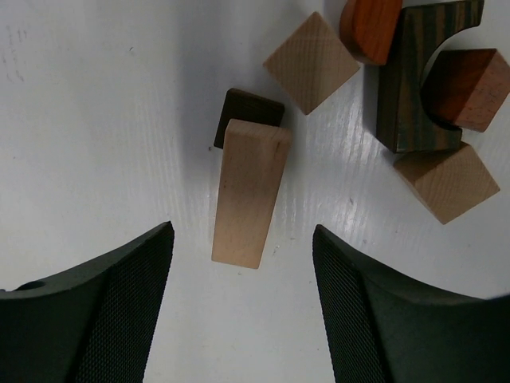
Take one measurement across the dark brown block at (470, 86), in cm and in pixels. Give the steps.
Real size: about 3.3 cm
Opposite edges: (432, 69), (504, 101)
Size in pixels = sqrt((504 - 432)^2 + (101 - 69)^2) = 79 px
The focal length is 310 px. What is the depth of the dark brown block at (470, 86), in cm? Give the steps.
Depth = focal length * real size / size in pixels = 310 * 3.3 / 79 = 12.9 cm
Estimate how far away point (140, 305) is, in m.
0.110
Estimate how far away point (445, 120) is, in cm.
13.3
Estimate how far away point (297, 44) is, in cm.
12.7
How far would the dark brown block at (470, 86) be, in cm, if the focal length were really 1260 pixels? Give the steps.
Depth = focal length * real size / size in pixels = 1260 * 3.3 / 79 = 52.6 cm
